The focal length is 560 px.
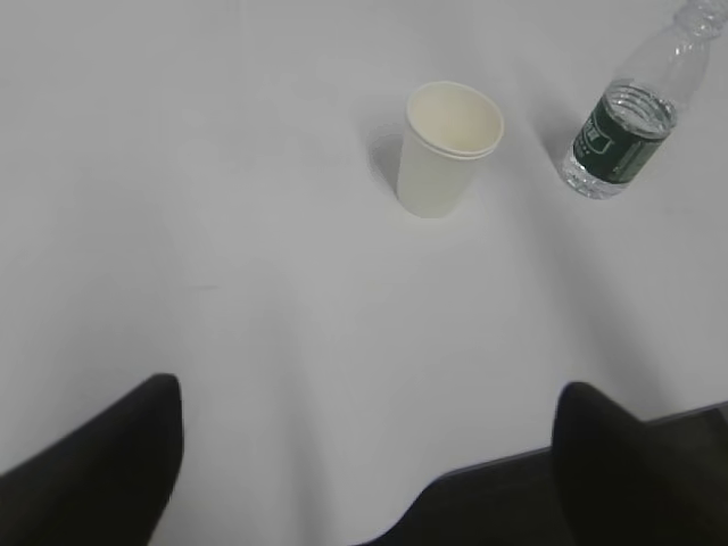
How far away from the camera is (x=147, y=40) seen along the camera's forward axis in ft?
1.709

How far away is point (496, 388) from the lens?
0.369 metres

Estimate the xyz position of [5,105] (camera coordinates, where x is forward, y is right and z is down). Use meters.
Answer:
(0.450, -0.286, -0.119)

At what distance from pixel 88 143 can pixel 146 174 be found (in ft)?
0.181

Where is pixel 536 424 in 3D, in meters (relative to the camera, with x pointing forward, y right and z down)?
(0.359, 0.110, 0.108)

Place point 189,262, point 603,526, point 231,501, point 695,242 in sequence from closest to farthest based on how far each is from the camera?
point 603,526, point 231,501, point 189,262, point 695,242

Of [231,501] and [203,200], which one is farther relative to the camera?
[203,200]

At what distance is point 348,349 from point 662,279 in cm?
26.0

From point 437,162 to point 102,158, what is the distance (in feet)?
0.840

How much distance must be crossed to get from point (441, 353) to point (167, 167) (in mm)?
253

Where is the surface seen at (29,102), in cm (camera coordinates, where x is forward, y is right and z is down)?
(45.4, -26.9, -12.2)

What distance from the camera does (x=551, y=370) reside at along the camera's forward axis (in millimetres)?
383

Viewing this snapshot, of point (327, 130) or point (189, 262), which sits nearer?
point (189, 262)

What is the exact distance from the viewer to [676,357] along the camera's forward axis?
0.403 metres

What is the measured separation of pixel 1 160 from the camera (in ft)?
1.371

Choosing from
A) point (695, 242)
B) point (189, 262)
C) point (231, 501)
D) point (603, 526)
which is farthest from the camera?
point (695, 242)

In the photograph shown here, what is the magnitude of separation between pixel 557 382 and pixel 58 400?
311mm

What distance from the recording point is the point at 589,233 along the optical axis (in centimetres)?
46.3

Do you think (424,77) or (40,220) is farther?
(424,77)

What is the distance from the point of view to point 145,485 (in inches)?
3.51

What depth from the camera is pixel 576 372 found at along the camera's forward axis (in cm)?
38.5

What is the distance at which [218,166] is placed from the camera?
1.463 ft

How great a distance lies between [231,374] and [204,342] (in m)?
0.029
